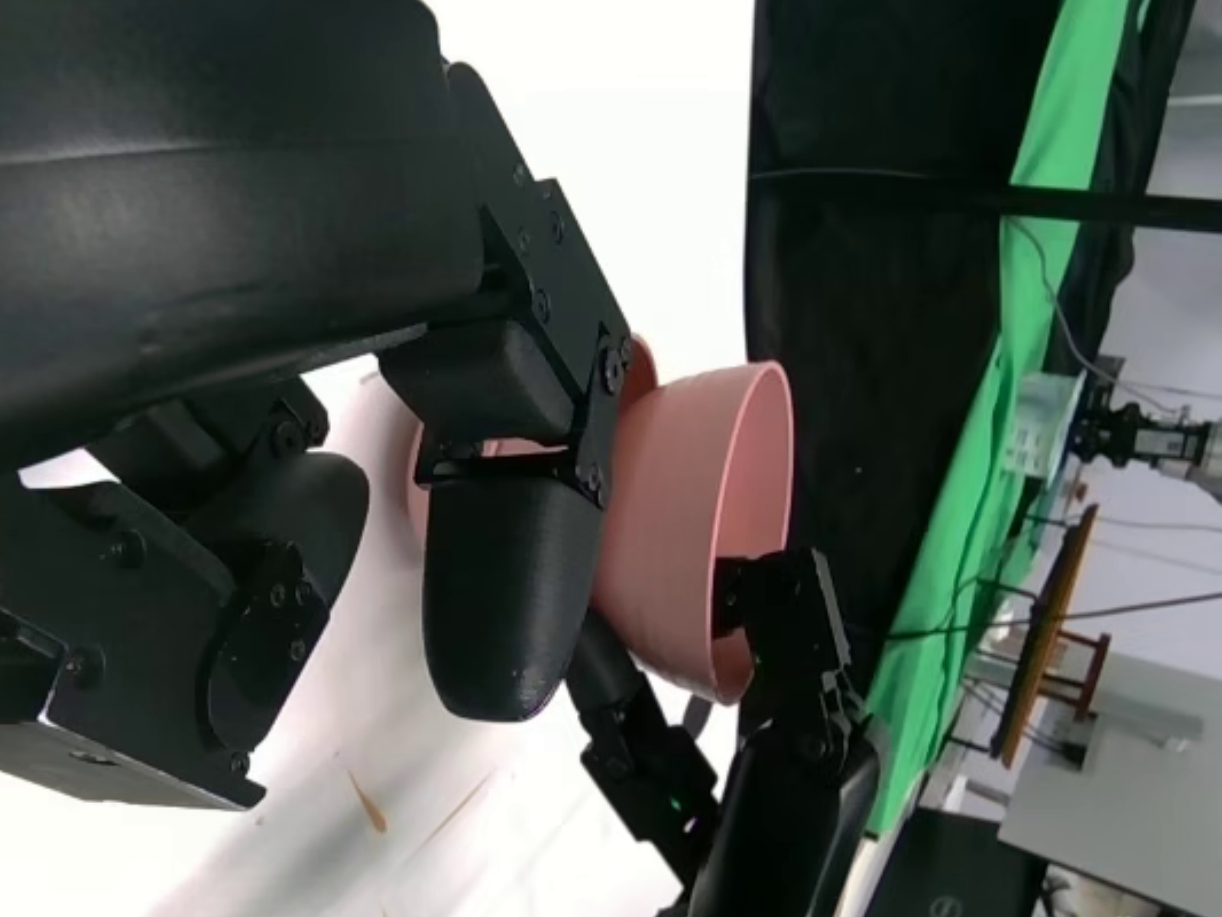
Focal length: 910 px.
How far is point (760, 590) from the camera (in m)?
0.268
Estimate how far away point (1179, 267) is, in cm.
161.8
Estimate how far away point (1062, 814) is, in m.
1.451
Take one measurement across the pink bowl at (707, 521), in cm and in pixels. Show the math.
Real size ~ 10.3 cm
Opposite edges: (671, 681), (719, 371)
Size in pixels = sqrt((719 - 671)**2 + (681 - 371)**2) = 314 px
